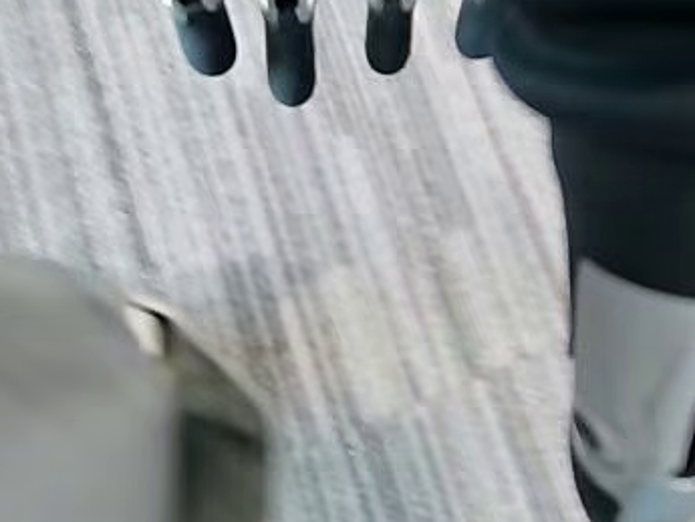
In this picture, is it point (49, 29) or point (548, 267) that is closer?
point (49, 29)

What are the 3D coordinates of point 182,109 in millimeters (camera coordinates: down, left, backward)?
(-108, 118, -426)

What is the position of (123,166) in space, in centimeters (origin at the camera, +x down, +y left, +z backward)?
(-6.4, 15.1, -40.7)

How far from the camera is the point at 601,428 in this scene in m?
0.078

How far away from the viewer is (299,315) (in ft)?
1.393

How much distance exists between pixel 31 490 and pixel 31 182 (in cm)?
25.5

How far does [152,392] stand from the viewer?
0.822 ft

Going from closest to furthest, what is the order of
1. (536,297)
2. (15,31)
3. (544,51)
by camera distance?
(544,51) → (15,31) → (536,297)

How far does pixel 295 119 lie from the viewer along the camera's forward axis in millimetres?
452

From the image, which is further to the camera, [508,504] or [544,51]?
[508,504]

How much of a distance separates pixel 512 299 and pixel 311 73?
0.348 m

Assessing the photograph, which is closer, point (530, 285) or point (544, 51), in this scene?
point (544, 51)

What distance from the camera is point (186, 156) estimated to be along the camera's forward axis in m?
0.421

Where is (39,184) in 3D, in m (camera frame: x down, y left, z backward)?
(-0.050, 0.198, -0.389)

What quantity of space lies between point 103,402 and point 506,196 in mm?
362

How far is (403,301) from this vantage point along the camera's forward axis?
450mm

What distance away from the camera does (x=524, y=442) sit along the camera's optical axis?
1.502 feet

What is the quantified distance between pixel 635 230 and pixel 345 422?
380mm

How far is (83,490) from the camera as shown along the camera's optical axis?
0.685 feet

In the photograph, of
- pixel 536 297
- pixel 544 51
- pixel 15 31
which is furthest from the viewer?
pixel 536 297

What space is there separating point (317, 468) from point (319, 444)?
0.048 ft

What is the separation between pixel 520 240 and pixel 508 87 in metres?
0.446

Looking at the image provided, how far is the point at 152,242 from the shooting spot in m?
0.404
